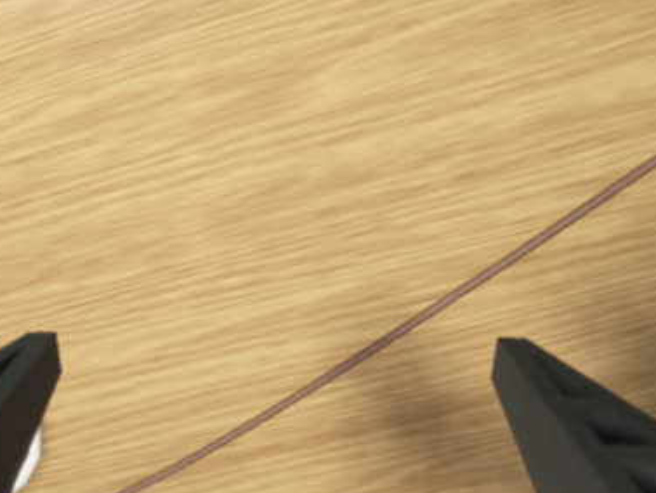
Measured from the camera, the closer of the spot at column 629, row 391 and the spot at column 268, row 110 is the spot at column 268, row 110.
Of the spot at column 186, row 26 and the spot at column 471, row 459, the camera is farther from the spot at column 471, row 459.
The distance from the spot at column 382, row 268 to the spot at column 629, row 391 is 116 millimetres.
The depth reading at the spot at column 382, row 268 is 258 millimetres.
